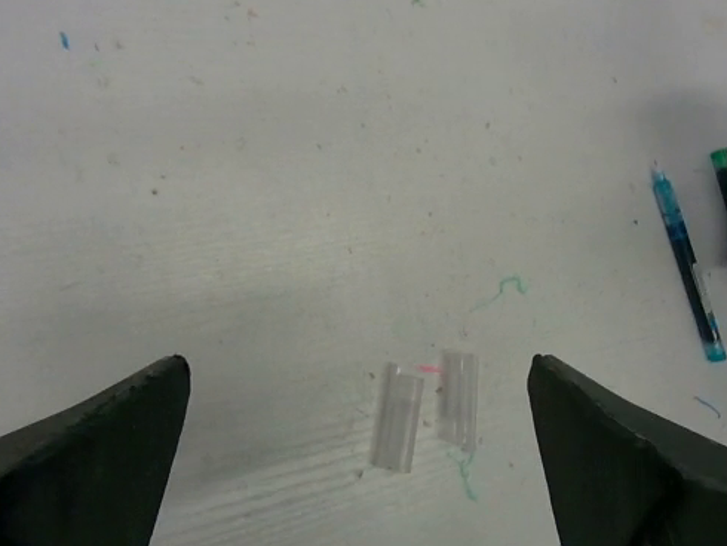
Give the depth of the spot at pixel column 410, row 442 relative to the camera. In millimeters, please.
I'd say 248 mm.

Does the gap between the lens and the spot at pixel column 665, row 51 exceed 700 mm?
No.

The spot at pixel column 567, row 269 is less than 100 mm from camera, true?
No.

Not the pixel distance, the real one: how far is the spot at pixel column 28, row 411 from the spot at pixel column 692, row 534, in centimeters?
roughly 20.0 cm

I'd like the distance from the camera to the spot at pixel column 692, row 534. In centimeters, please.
Looks like 7.0 cm.

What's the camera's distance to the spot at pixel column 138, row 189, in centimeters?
That's 22.2 cm.

